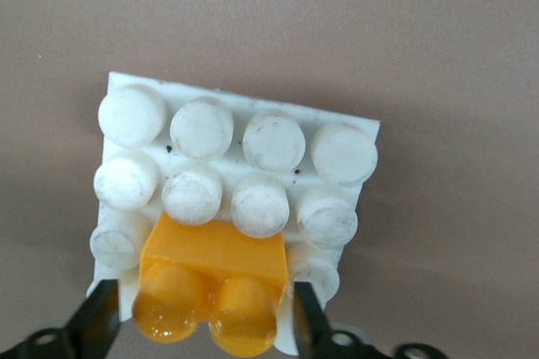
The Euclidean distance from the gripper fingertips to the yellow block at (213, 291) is 0.9 cm.
